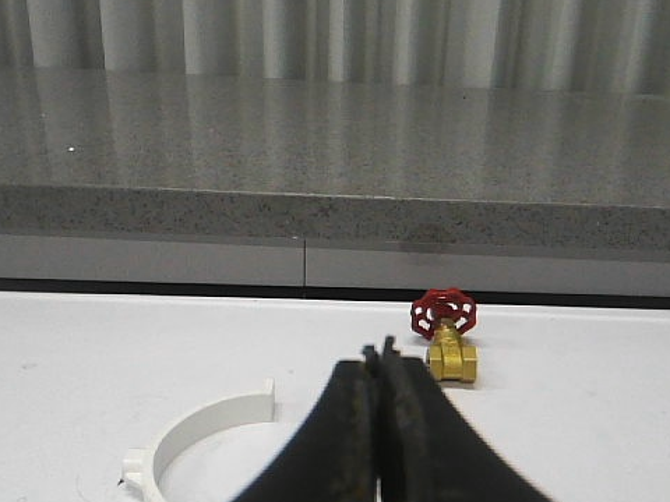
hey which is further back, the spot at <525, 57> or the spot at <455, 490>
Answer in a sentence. Between the spot at <525, 57> and the spot at <455, 490>, the more distant from the lens is the spot at <525, 57>.
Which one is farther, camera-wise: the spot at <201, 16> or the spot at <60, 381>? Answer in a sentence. Of the spot at <201, 16> and the spot at <60, 381>, the one with the larger depth is the spot at <201, 16>.
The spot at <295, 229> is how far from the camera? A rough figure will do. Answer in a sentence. The spot at <295, 229> lies at roughly 58 cm from the camera.
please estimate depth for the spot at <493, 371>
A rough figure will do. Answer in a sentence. Looking through the camera, the spot at <493, 371> is about 50 cm away.
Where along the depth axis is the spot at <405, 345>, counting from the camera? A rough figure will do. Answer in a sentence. From where the picture was taken, the spot at <405, 345> is about 53 cm away.
